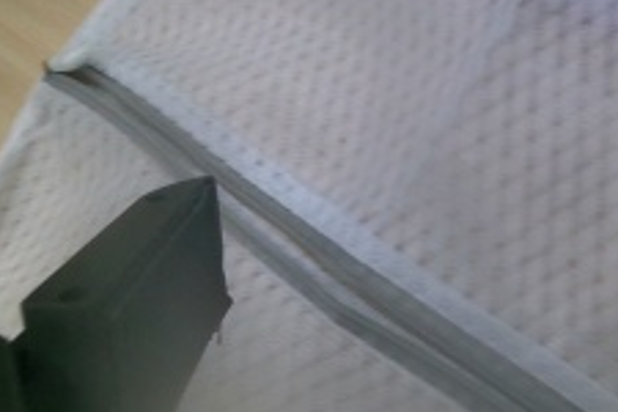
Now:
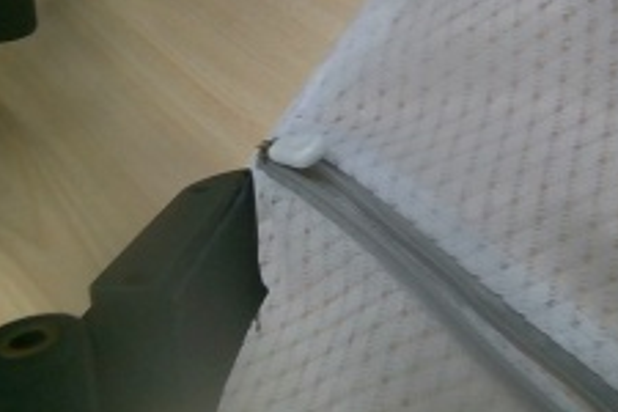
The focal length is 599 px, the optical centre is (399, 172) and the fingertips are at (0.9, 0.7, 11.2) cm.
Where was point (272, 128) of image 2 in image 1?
[58, 51]
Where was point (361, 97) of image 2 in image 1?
[134, 24]
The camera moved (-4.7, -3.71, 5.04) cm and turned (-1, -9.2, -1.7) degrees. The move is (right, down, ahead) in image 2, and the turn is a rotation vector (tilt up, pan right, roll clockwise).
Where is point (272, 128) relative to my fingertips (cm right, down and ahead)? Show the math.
Same point in image 1: (58, 51)
Lens distortion: small
Corrected for the turn = (58, 51) rotated by (1, 9.2, 1.7) degrees = (178, 41)
Parallax in x = 178 - 272 = -94 px
Pixels from centre = 178 - 399 = -221 px
Depth = (focal length * move right - pixels from centre * move ahead) / parallax = (599 * (-4.7) - (-221) * 5.04) / (-94) = (-2815.3 - (-1113.84)) / (-94) = -1701.46 / (-94) = 18.1 cm
Right of the camera = (x - centre x) * depth / focal length = (272 - 399) * 18.1 / 599 = -3.8 cm
Down from the camera = (y - centre y) * depth / focal length = (128 - 172) * 18.1 / 599 = -1.3 cm
From the fingertips = (right, down, depth) - fingertips = (-3.8, -1.3, 18.1) - (0.9, 0.7, 11.2) = (-4.7, -2.0, 6.9) cm
Between the fingers? no
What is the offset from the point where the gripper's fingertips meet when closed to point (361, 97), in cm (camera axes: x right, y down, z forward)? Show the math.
Same point in image 1: (134, 24)
Lens distortion: small
Corrected for the turn = (134, 24) rotated by (1, 9.2, 1.7) degrees = (246, 15)
Parallax in x = 246 - 361 = -115 px
Pixels from centre = 246 - 399 = -153 px
Depth = (focal length * move right - pixels from centre * move ahead) / parallax = (599 * (-4.7) - (-153) * 5.04) / (-115) = (-2815.3 - (-771.12)) / (-115) = -2044.18 / (-115) = 17.8 cm
Right of the camera = (x - centre x) * depth / focal length = (361 - 399) * 17.8 / 599 = -1.1 cm
Down from the camera = (y - centre y) * depth / focal length = (97 - 172) * 17.8 / 599 = -2.2 cm
From the fingertips = (right, down, depth) - fingertips = (-1.1, -2.2, 17.8) - (0.9, 0.7, 11.2) = (-2.0, -2.9, 6.6) cm
Between the fingers? no
